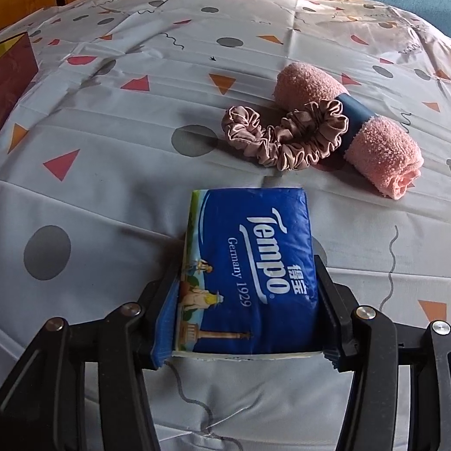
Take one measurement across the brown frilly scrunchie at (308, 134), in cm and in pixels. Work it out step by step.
True size ≈ 6.9 cm
Opposite edges: (228, 140), (344, 132)
Size in the image = √((344 − 228)² + (140 − 132)²) = 116 px
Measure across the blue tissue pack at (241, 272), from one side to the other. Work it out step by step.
True size ≈ 5.0 cm
Opposite edges: (181, 272), (315, 272)
Size in the image = 315 − 181 = 134 px
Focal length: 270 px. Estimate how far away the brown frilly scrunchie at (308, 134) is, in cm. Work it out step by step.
Distance = focal length × true size ÷ size in the image = 270 × 6.9 ÷ 116 = 16.1 cm
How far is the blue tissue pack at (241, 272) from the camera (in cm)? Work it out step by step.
Distance = focal length × true size ÷ size in the image = 270 × 5.0 ÷ 134 = 10.1 cm
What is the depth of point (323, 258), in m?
0.135
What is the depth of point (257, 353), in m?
0.078
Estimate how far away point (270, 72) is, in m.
0.242
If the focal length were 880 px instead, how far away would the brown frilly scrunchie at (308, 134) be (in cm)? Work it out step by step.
Distance = focal length × true size ÷ size in the image = 880 × 6.9 ÷ 116 = 52.3 cm
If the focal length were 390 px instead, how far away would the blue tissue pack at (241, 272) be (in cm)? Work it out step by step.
Distance = focal length × true size ÷ size in the image = 390 × 5.0 ÷ 134 = 14.6 cm
